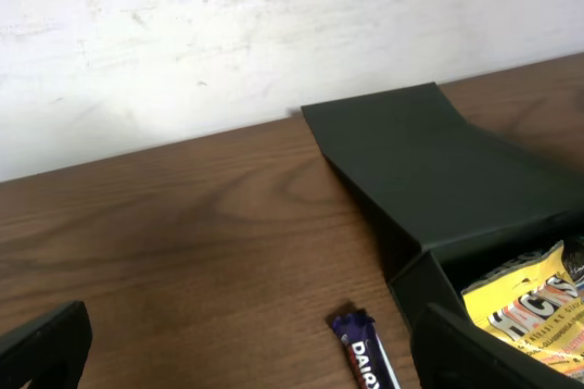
1. Is the left half of the image free of the part of the box at 466,200?
yes
2. After a vertical flip of this frame, where would the box at 466,200 appear: right or left?
right
3. Viewing the camera frame correctly, on which side of the gripper is the blue Cadbury Dairy Milk bar, left or right?
right
